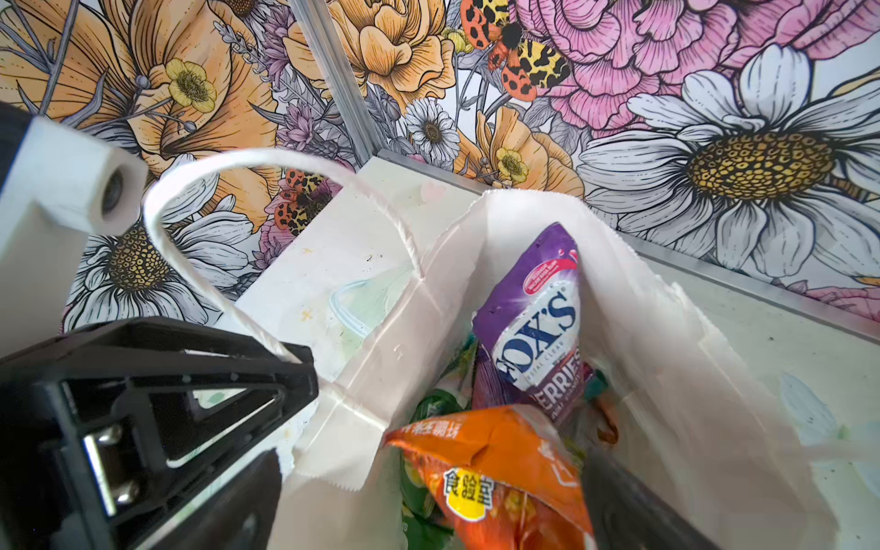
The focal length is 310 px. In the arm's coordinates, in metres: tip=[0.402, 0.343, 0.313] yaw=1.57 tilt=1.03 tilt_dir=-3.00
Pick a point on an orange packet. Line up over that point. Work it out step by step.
Orange packet: at (500, 442)
Going straight down, the gripper lands at: (462, 477)
Gap right in the picture ~ 0.021 m
Gap up in the picture ~ 0.014 m
Picture right, in the arm's axes = (cos(yaw), sin(yaw)) = (cos(1.57), sin(1.57)) = (0.001, 1.000)
Picture up, in the arm's axes = (-sin(yaw), cos(yaw)) = (-1.000, 0.001)
Move = gap right * picture right + gap up * picture up = 0.021 * (0.001, 1.000) + 0.014 * (-1.000, 0.001) = (-0.014, 0.021) m
New position = tip + move = (0.402, 0.343) + (-0.014, 0.021) = (0.388, 0.364) m
Distance to move = sqrt((-0.014)**2 + 0.021**2) = 0.025 m
Lined up to begin with (within 0.02 m)? 0.025 >= 0.02, so no
